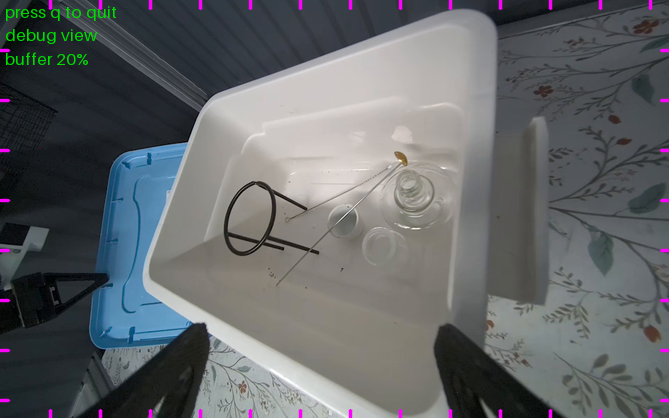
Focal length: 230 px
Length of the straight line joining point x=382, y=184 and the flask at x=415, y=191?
About 0.103m, straight-line.
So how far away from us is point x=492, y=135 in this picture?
Roughly 0.121m from the viewpoint.
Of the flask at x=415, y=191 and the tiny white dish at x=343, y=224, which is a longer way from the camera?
It's the tiny white dish.
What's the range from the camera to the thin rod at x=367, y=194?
Maybe 0.335m.
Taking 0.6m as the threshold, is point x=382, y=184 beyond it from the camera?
no
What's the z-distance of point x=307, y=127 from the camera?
Roughly 0.300m.
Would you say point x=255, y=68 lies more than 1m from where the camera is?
no
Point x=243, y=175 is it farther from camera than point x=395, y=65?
yes
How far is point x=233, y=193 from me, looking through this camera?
I'd say 0.347m.
